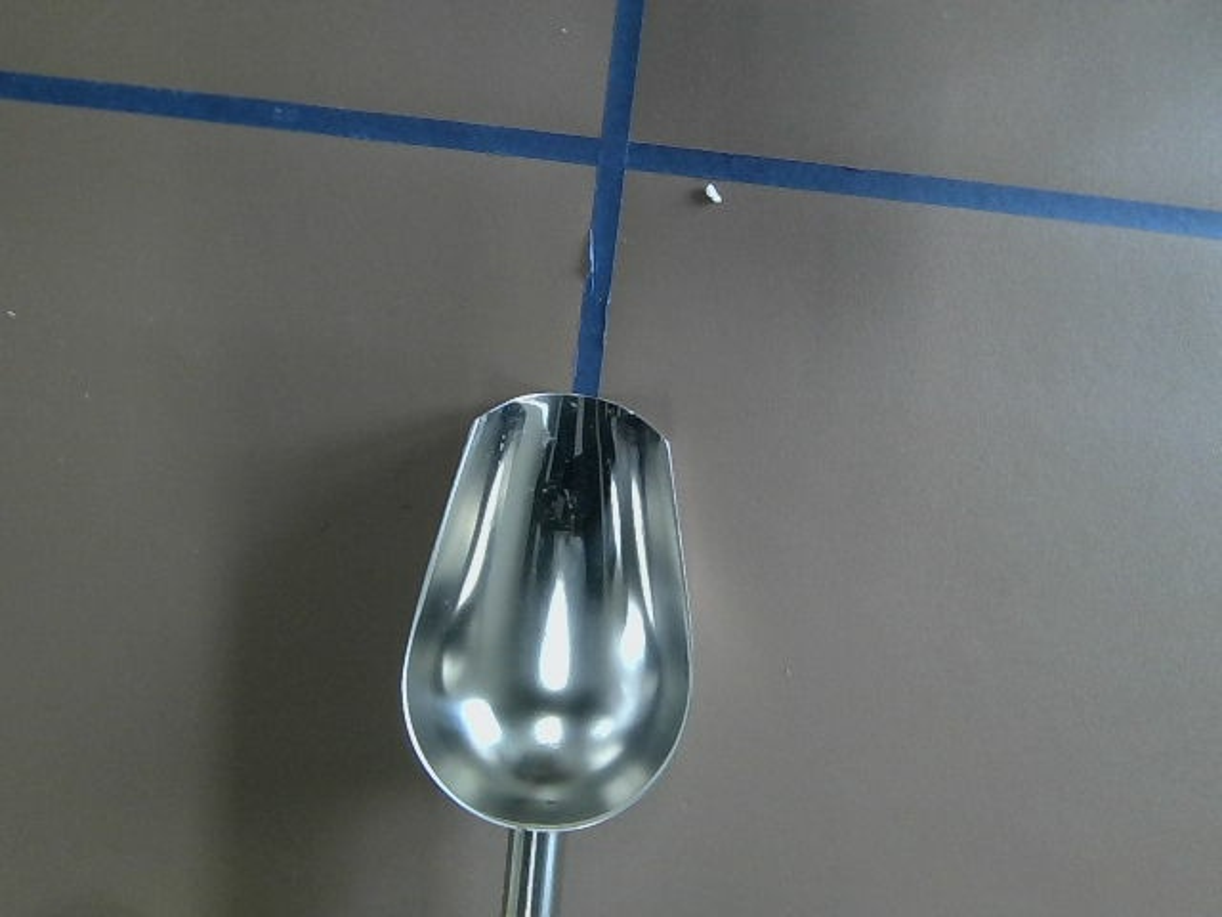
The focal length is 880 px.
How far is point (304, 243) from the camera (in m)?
0.327
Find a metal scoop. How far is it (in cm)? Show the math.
Pixel: (547, 614)
Edges: (407, 654), (690, 654)
Apparent span = 690 - 407 = 283 px
Actual span ~ 9.8 cm
Depth = focal length * actual span / apparent span = 880 * 9.8 / 283 = 30.5 cm
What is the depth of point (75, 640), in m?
0.336
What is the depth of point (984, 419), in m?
0.335
